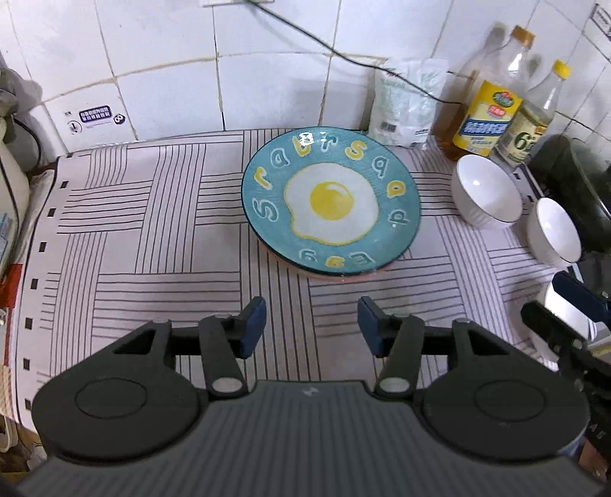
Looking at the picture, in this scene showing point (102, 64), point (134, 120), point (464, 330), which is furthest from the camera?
point (134, 120)

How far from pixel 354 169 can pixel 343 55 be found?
0.16m

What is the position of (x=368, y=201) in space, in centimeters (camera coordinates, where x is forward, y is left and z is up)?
(33.4, -7.2, 4.1)

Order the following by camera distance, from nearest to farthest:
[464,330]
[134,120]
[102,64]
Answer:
[464,330], [102,64], [134,120]

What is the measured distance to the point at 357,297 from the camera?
300 mm

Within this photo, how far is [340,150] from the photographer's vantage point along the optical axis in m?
0.36

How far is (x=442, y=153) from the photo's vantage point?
0.44 metres

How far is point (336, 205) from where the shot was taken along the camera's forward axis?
0.33m

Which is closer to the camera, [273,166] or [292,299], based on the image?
[292,299]

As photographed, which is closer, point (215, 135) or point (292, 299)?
point (292, 299)

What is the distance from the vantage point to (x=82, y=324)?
0.24 m

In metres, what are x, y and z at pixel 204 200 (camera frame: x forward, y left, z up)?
(0.344, 0.133, 0.045)

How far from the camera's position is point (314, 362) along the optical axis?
26.2cm

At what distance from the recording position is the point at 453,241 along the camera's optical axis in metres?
0.35

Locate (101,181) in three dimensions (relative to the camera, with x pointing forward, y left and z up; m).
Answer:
(0.345, 0.316, 0.082)

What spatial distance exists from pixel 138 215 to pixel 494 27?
1.895ft

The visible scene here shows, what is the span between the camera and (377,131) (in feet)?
1.31

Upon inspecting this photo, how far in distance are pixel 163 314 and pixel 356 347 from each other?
0.679ft

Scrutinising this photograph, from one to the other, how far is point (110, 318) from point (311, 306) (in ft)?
0.76

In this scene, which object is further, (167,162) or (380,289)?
(167,162)

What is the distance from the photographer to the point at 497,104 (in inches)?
12.58

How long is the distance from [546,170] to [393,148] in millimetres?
451

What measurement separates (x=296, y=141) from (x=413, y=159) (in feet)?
0.64
